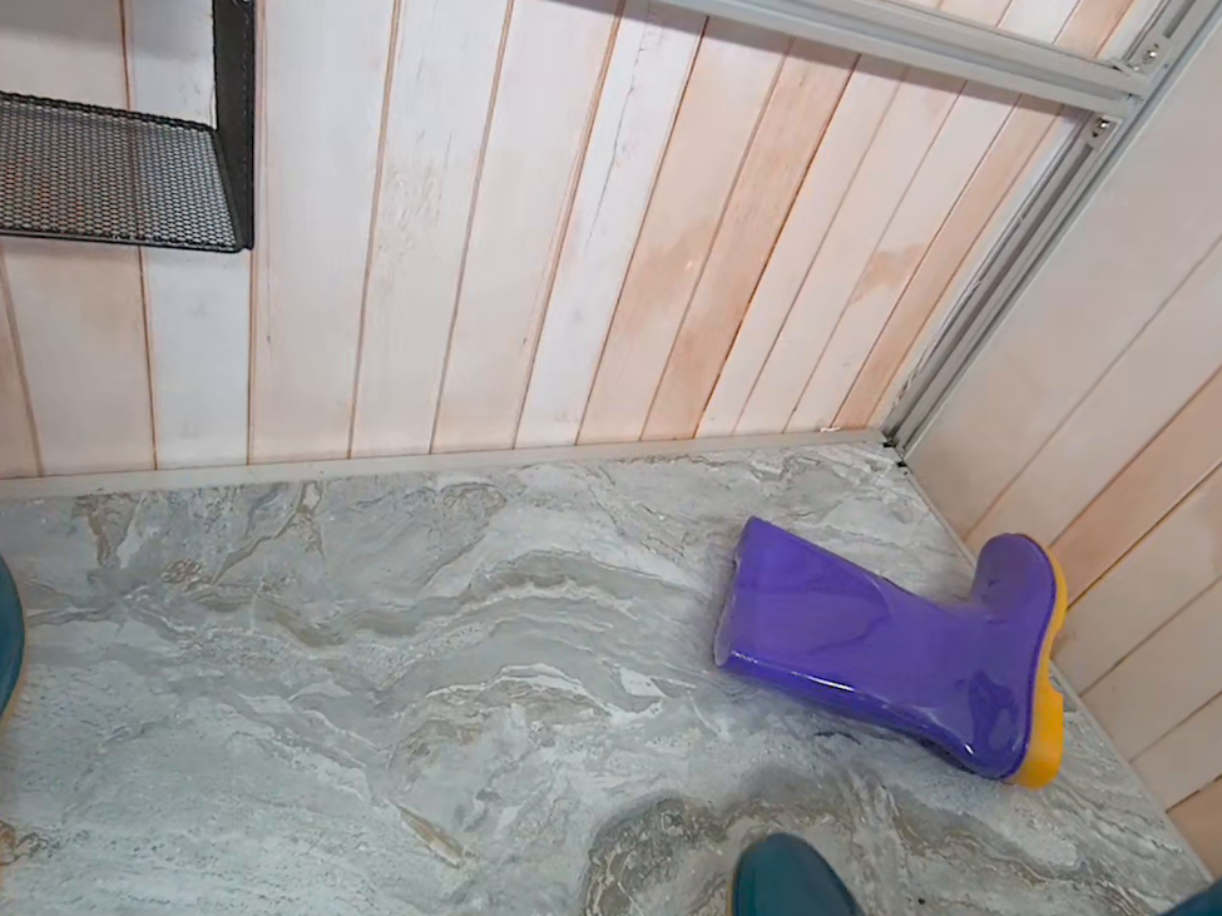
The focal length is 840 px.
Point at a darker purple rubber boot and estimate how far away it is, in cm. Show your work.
Pixel: (935, 671)
Edges: (729, 603), (1046, 664)
Size in the image = sqrt((1046 - 729)^2 + (664 - 603)^2) = 323 px
Physical size: about 26.0 cm
Distance = focal length * physical size / size in the image = 840 * 26.0 / 323 = 67.6 cm
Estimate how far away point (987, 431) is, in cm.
89.6
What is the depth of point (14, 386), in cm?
52.3
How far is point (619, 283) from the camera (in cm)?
67.6
